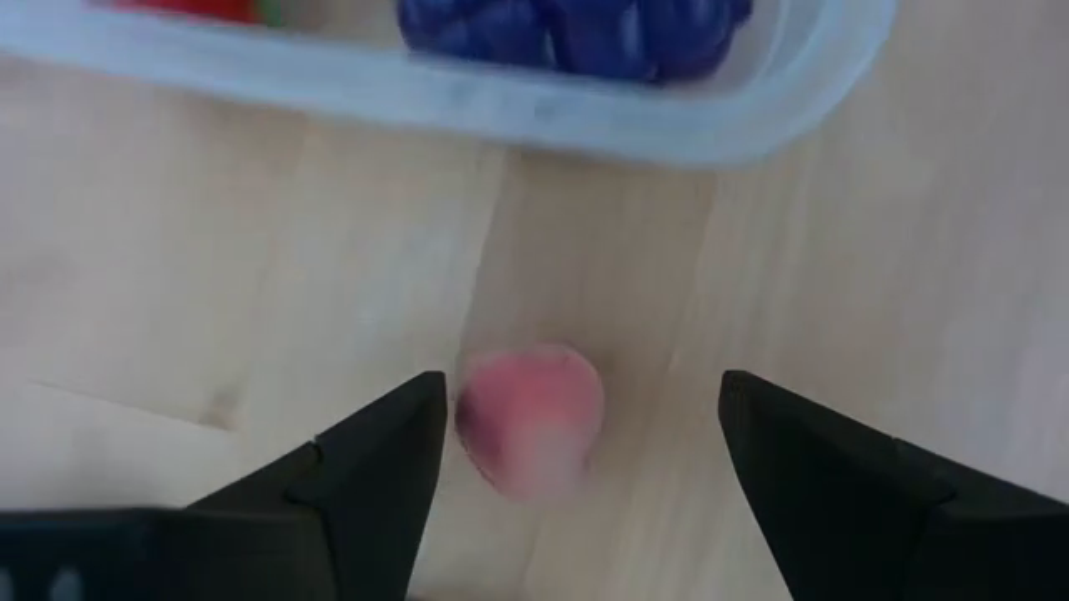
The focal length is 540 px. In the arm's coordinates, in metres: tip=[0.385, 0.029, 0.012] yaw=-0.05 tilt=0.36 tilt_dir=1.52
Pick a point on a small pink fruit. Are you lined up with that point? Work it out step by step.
Small pink fruit: pixel (530, 419)
Where the gripper would land: (587, 397)
Error right in the image ≈ -0.012 m
Error up in the image ≈ -0.005 m
Image right, in the arm's axes = (cos(yaw), sin(yaw)) = (cos(-0.05), sin(-0.05)) = (0.999, -0.050)
Image up, in the arm's axes = (-sin(yaw), cos(yaw)) = (0.050, 0.999)
Move = error right × image right + error up × image up = -0.012 × (0.999, -0.050) + (-0.005) × (0.050, 0.999) = (-0.012, -0.004) m
Target = tip + move = (0.385, 0.029) + (-0.012, -0.004) = (0.373, 0.025) m
Length of the move = √((-0.012)² + (-0.004)²) = 0.013 m
Lined up (within 0.02 m)? 0.013 < 0.02, so yes
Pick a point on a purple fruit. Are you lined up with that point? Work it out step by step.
Purple fruit: pixel (575, 30)
Where the gripper would land: (587, 397)
Error right in the image ≈ -0.004 m
Error up in the image ≈ 0.060 m
Image right, in the arm's axes = (cos(yaw), sin(yaw)) = (cos(-0.05), sin(-0.05)) = (0.999, -0.050)
Image up, in the arm's axes = (-sin(yaw), cos(yaw)) = (0.050, 0.999)
Move = error right × image right + error up × image up = -0.004 × (0.999, -0.050) + 0.060 × (0.050, 0.999) = (-0.001, 0.060) m
Target = tip + move = (0.385, 0.029) + (-0.001, 0.060) = (0.384, 0.089) m
Length of the move = √((-0.001)² + 0.060²) = 0.060 m
Lined up (within 0.02 m)? 0.060 ≥ 0.02, so no
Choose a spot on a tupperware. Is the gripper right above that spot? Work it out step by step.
Tupperware: pixel (500, 102)
Where the gripper would land: (587, 397)
Error right in the image ≈ -0.015 m
Error up in the image ≈ 0.045 m
Image right, in the arm's axes = (cos(yaw), sin(yaw)) = (cos(-0.05), sin(-0.05)) = (0.999, -0.050)
Image up, in the arm's axes = (-sin(yaw), cos(yaw)) = (0.050, 0.999)
Move = error right × image right + error up × image up = -0.015 × (0.999, -0.050) + 0.045 × (0.050, 0.999) = (-0.013, 0.046) m
Target = tip + move = (0.385, 0.029) + (-0.013, 0.046) = (0.372, 0.075) m
Length of the move = √((-0.013)² + 0.046²) = 0.048 m
Lined up (within 0.02 m)? 0.048 ≥ 0.02, so no
